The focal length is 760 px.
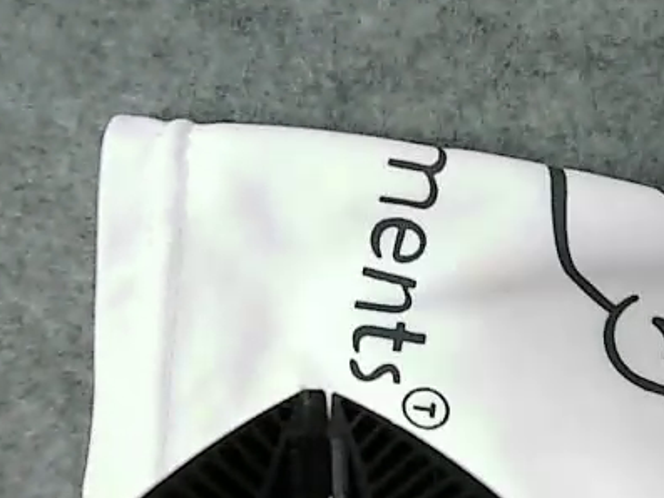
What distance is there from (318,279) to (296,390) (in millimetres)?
28

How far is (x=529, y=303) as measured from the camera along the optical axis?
0.177 meters

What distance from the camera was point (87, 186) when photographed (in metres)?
0.181

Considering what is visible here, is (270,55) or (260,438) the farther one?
(270,55)

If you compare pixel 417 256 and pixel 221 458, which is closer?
pixel 221 458

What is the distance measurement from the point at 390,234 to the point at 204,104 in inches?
2.05

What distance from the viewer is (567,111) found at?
0.174 meters

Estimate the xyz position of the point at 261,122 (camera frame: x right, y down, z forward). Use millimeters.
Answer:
(-16, -29, 177)

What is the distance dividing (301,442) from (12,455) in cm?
10.7

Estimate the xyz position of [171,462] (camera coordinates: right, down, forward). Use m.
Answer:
(-0.040, 0.053, 0.188)

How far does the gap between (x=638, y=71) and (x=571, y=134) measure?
0.78 inches

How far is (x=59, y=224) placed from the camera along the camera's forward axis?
0.598ft

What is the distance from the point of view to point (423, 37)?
17.3 centimetres

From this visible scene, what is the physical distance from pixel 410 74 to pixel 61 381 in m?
0.111

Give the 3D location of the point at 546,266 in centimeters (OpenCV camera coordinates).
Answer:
(5.0, 0.4, 17.5)

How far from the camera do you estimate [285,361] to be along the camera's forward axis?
18.3cm

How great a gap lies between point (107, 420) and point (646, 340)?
0.430ft

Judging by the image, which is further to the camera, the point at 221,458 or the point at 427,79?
the point at 427,79

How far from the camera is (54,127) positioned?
0.590 feet

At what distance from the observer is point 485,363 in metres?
0.179

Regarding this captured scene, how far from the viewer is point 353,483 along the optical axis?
4.30 inches
